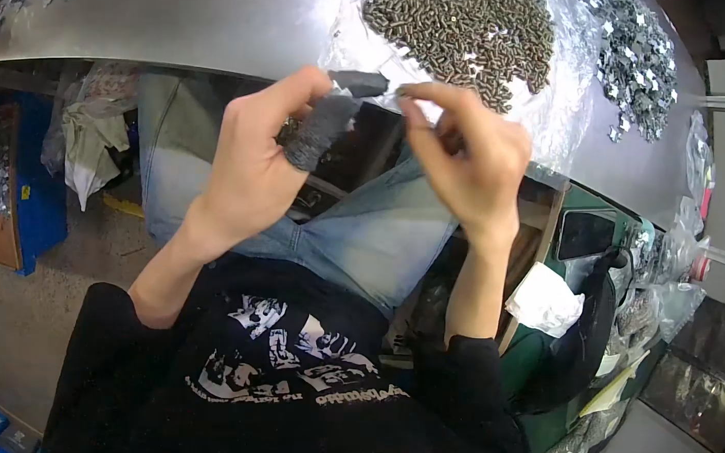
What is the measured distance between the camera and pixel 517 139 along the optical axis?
0.613ft

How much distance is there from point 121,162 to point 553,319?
91.9 cm

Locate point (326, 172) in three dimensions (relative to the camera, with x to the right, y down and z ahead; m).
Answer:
(-0.123, -0.186, 1.071)

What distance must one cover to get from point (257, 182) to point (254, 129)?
3.4 cm

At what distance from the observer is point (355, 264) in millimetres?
503

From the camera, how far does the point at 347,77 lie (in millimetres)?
198

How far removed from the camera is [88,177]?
1.497ft

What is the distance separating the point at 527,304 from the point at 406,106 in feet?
1.152

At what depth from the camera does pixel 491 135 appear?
0.585 ft

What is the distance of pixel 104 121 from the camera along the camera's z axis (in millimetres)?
479

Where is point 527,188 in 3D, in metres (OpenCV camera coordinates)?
(0.308, -0.068, 0.530)

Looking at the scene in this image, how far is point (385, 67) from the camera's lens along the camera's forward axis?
0.912 feet

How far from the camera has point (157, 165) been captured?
0.387 meters

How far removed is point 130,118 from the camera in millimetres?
524

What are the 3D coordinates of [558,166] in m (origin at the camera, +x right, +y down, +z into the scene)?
(0.259, -0.075, 0.353)
